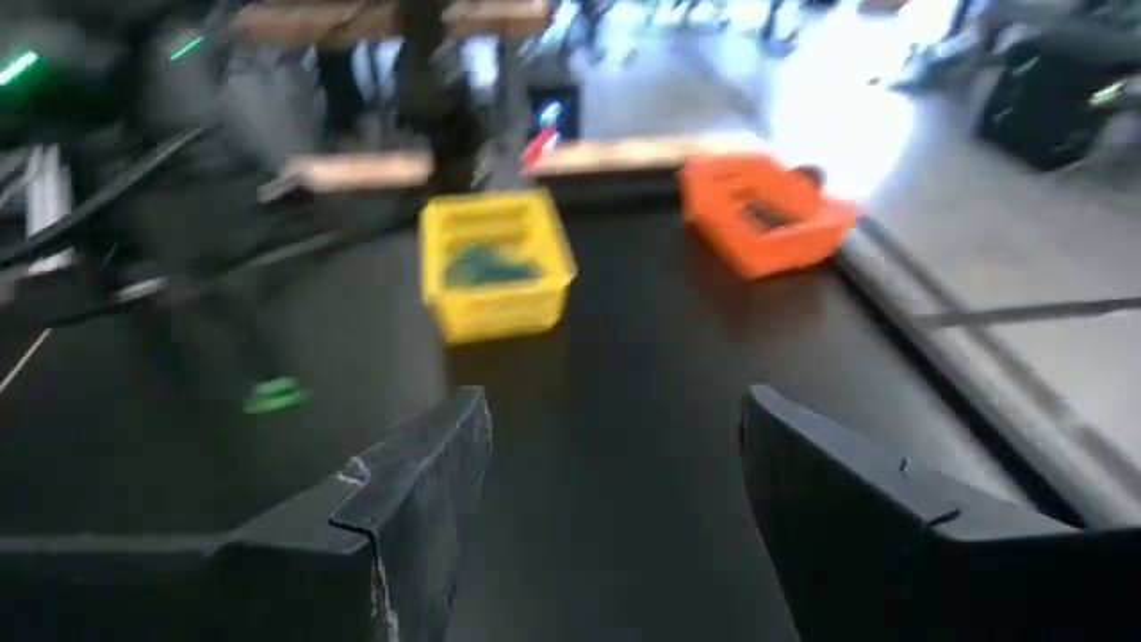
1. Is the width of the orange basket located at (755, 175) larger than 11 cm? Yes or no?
Yes.
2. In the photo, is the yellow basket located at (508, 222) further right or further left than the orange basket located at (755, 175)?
Left.
